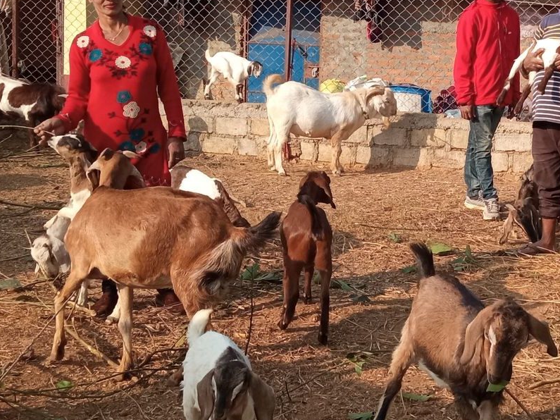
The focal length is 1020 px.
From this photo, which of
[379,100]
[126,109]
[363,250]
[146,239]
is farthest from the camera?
[379,100]

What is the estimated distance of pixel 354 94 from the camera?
12.1 meters

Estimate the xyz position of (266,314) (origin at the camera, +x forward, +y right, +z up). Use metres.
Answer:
(6.47, -0.08, -0.66)

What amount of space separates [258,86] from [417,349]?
1218 cm

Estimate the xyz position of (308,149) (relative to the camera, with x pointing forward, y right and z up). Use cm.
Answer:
(1302, 36, 77)

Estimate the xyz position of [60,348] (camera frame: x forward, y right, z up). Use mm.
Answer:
(5643, -1181, -748)

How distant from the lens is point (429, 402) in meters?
5.09

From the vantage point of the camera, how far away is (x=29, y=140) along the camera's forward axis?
45.0 ft

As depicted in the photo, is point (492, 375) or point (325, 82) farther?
point (325, 82)

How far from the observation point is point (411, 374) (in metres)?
5.54

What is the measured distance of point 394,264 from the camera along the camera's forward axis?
25.3 feet

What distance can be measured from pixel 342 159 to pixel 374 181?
1402mm

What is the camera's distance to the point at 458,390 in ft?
13.9

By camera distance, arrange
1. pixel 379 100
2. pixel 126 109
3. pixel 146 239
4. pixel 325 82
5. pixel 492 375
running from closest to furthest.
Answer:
pixel 492 375
pixel 146 239
pixel 126 109
pixel 379 100
pixel 325 82

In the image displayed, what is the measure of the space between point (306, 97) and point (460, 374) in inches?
319

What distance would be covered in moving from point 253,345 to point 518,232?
357cm

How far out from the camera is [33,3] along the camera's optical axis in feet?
52.5

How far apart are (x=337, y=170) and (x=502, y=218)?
10.4 ft

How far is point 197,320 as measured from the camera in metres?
4.43

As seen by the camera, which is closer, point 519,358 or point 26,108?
point 519,358

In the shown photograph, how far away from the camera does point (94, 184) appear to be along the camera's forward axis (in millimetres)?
5941

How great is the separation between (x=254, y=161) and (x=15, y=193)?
3351 mm
